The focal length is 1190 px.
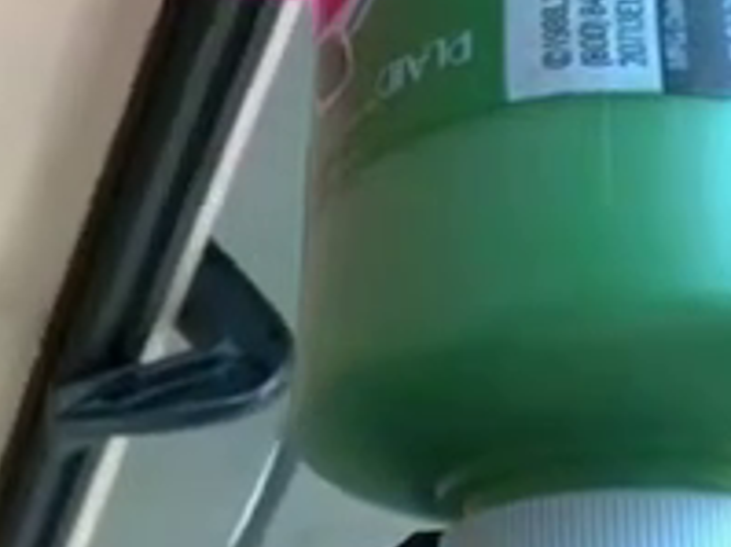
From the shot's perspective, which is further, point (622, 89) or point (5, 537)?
point (5, 537)

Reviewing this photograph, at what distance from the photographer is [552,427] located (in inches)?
3.40

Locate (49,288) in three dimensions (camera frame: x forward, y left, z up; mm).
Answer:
(348, 87, -5)

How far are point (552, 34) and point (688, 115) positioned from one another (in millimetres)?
12

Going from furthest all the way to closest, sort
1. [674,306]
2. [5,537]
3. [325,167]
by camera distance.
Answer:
[5,537] > [325,167] > [674,306]

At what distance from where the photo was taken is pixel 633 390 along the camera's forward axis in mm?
83

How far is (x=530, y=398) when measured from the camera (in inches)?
3.31

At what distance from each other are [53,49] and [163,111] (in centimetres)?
3.1

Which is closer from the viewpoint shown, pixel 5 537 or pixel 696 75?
pixel 696 75

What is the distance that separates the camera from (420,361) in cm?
8.4

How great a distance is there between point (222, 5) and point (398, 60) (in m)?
0.225

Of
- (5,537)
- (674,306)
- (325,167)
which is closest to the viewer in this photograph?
(674,306)

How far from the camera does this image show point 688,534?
0.270 ft

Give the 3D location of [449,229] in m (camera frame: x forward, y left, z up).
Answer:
(0.086, -0.006, 0.003)

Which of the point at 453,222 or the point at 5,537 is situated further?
the point at 5,537

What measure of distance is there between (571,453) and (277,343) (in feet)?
0.956

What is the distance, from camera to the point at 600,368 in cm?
8.1

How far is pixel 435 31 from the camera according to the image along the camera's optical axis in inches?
3.68

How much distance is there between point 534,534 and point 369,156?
0.032 m

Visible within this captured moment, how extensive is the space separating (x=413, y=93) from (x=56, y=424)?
0.875 feet

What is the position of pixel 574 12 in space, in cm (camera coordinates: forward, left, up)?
(8.8, -1.6, 1.9)

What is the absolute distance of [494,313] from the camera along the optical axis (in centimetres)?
8.1

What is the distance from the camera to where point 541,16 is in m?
0.089
